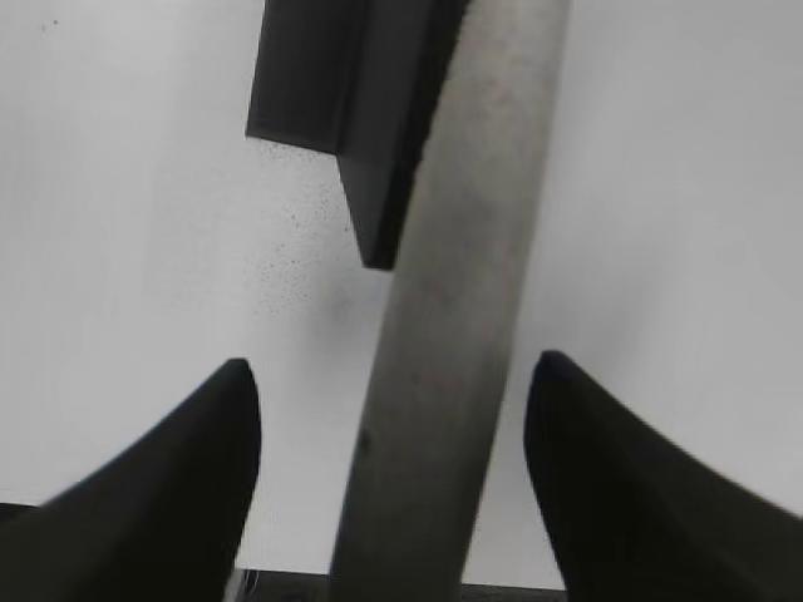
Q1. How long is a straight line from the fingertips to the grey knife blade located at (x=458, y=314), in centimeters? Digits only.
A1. 4.9

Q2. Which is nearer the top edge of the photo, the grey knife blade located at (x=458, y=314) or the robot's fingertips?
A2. the grey knife blade located at (x=458, y=314)

